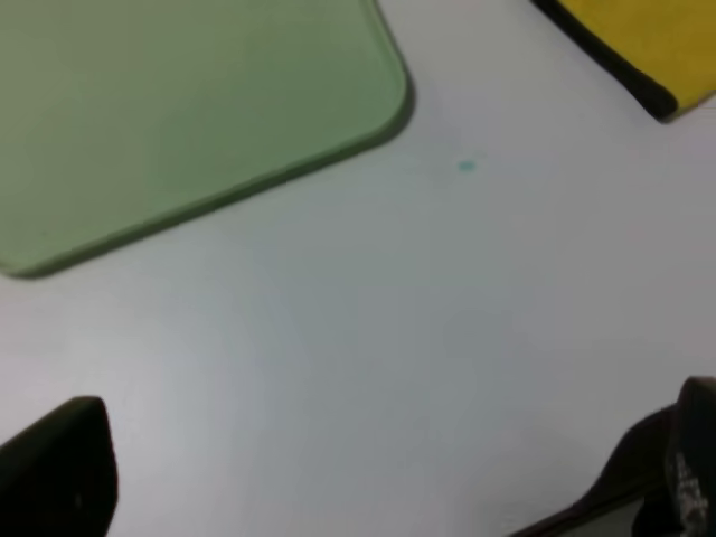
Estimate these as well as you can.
The depth of the tray at <169, 112> is 395 mm.
A straight line from the tray at <169, 112> to the surface at <583, 161> would be 239 mm long.
The surface at <241, 107> and the surface at <317, 95> sit about 45 mm from each other.
